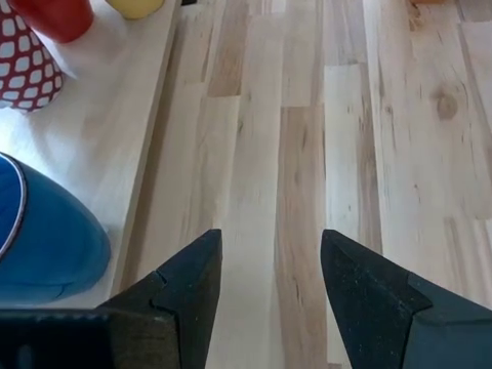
Input: Suppose a depth sensor's output is colored so far things are bright and near things are dark. Which of the red mug seen at (60,18) or the blue mug seen at (12,242) shows up brighter?
Output: the red mug
Input: If the camera were level and pointing due north, would the red mug seen at (60,18) be toward the west or east?
Output: west
Input: Suppose someone insists the red mug seen at (60,18) is not farther from the camera than the blue mug seen at (12,242). Are they wrong or right?
Output: wrong
Input: If you swept your eyes up from the bottom edge of the picture, which of the blue mug seen at (12,242) or the red mug seen at (60,18) would you come to first?
Output: the blue mug
Input: If you had to nudge the red mug seen at (60,18) out of the gripper's reach, which direction, right or left, in the camera frame would you nudge it?
Output: left
